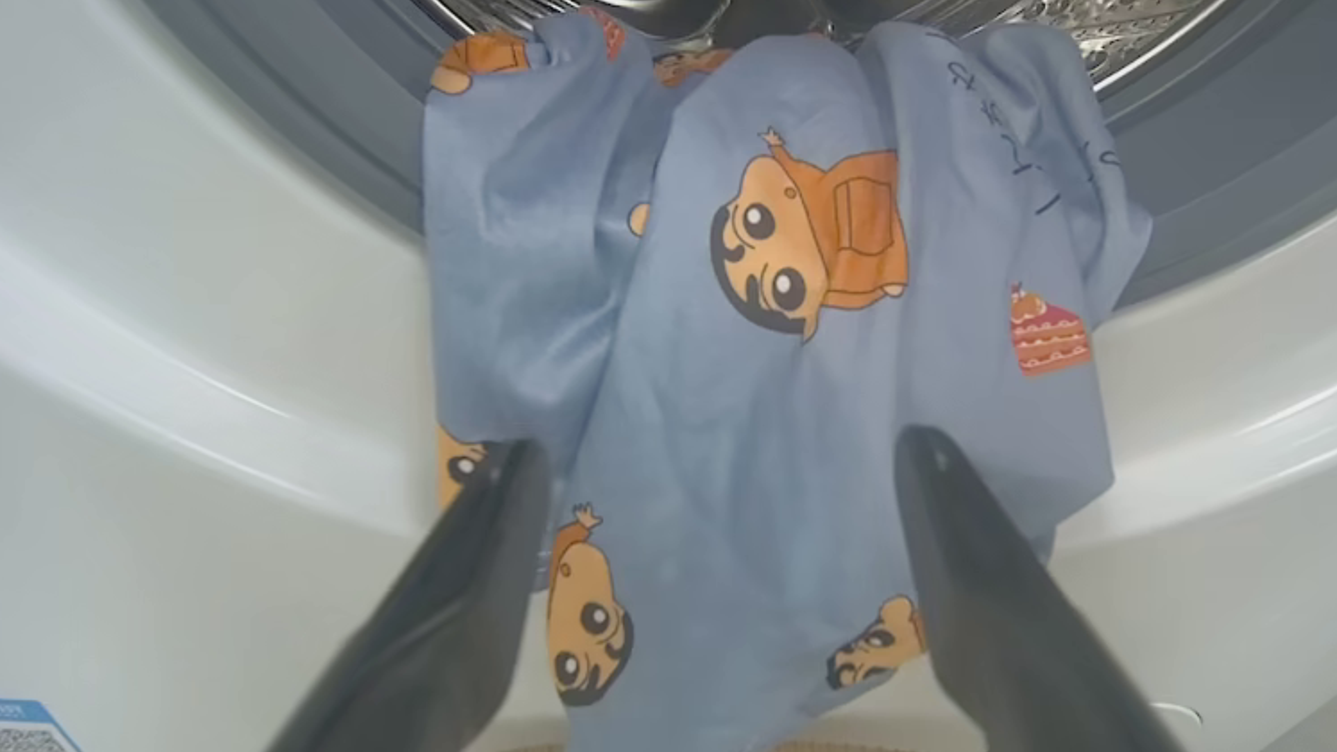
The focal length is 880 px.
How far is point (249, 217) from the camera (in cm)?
18.2
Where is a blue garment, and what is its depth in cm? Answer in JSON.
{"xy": [868, 271], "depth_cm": 17.9}
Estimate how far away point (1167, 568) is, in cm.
27.9
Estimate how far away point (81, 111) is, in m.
0.16
